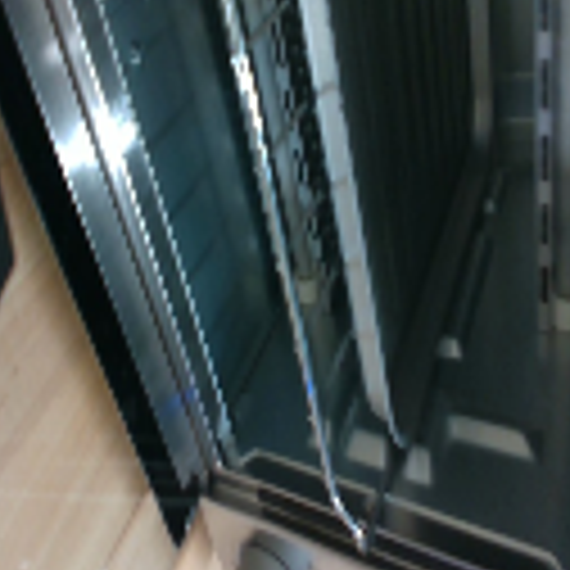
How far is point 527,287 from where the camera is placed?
28.4 cm

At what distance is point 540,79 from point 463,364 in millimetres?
99

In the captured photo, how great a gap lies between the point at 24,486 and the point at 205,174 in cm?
12.5

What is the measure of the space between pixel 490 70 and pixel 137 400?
0.861 ft

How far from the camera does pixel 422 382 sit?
0.256 metres

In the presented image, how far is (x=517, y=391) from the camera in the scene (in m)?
0.249

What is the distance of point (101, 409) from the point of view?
0.770 ft

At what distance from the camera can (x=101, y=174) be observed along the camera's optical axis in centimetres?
21.2

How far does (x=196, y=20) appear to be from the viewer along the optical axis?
25.7cm

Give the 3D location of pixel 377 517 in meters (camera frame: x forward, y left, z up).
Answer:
(0.229, -0.038, -0.071)

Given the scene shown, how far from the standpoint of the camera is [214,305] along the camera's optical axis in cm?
27.3

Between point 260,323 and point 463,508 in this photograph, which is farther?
point 260,323

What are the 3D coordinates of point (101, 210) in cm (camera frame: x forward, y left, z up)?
(21.3, 6.9, 2.1)

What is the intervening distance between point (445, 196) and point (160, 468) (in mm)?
186

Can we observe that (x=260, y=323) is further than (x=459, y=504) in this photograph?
Yes

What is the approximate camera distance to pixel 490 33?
347 millimetres

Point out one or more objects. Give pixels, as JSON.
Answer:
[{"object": "glass door", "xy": [156, 246]}]
